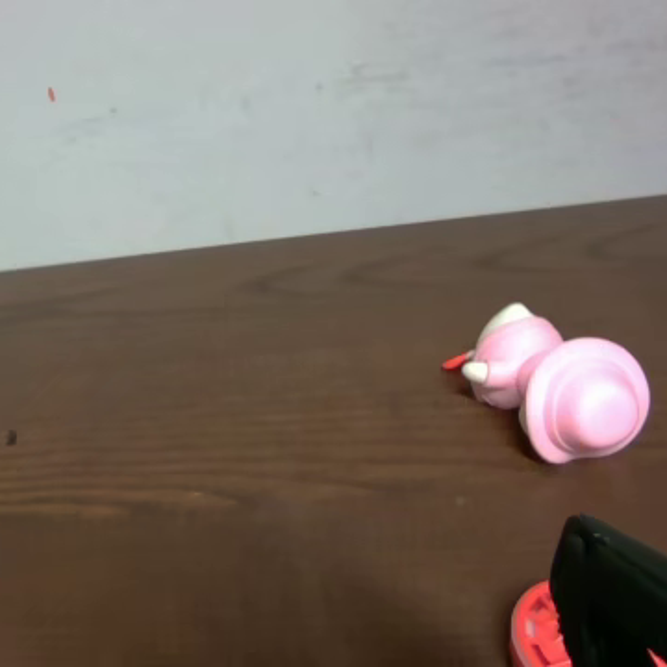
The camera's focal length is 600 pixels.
| approx. length of the pink toy at [577, 386] | 97 mm. |
| the pink toy at [577, 386] real width | 55 mm. |
| estimated depth of the pink toy at [577, 386] | 293 mm. |
